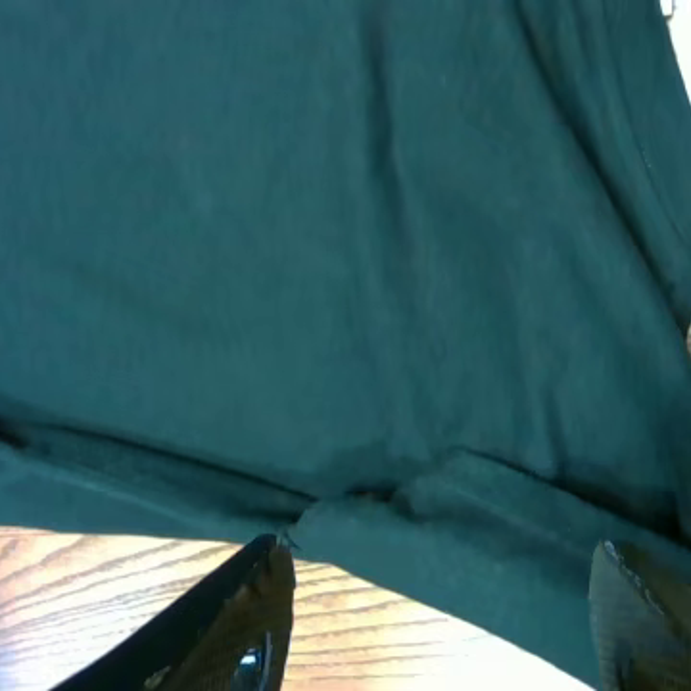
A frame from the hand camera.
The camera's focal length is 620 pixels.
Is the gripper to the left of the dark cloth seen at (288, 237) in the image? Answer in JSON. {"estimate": false}
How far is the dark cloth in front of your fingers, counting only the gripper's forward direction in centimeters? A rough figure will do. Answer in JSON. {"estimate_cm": 21}
